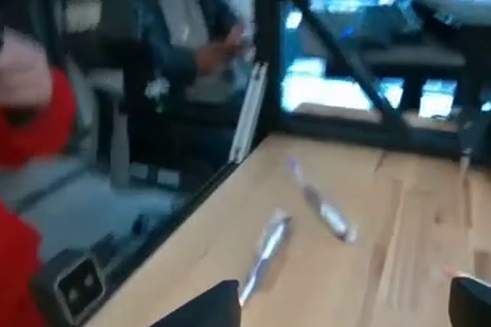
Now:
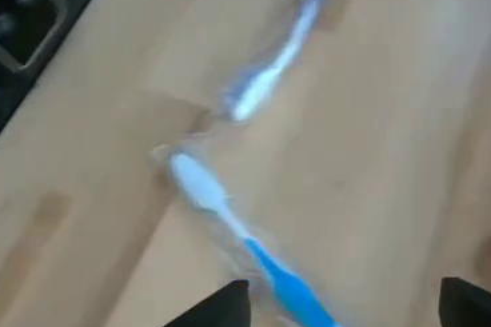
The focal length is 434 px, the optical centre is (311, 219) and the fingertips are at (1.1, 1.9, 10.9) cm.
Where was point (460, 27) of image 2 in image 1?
[347, 281]
